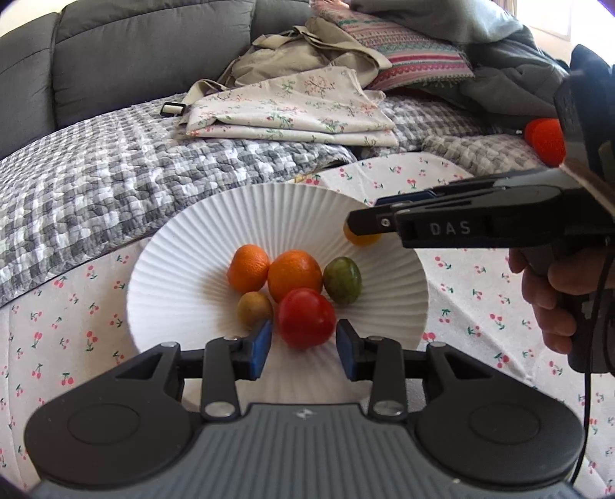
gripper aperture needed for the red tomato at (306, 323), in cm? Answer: 4 cm
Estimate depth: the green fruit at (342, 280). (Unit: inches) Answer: 8 in
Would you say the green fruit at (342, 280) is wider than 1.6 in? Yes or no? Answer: no
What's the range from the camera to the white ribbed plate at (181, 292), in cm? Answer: 20 cm
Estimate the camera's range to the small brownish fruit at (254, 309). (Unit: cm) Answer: 19 cm
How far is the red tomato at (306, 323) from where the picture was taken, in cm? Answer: 16 cm
